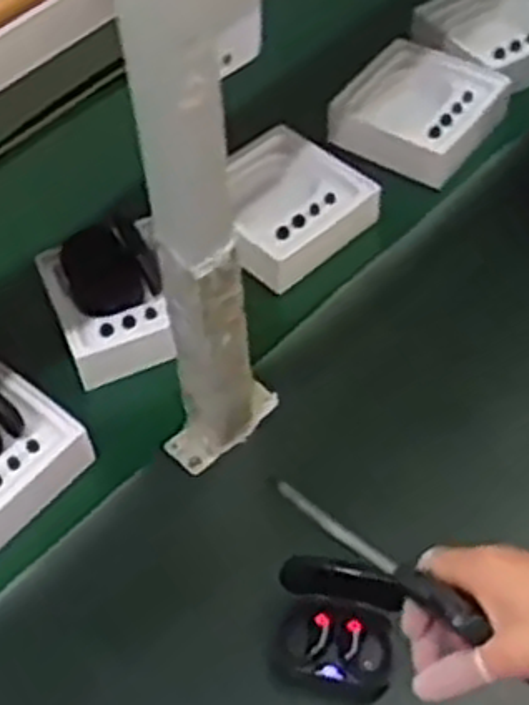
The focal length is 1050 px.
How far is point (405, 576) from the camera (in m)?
0.55
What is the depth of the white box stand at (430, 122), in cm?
105.4
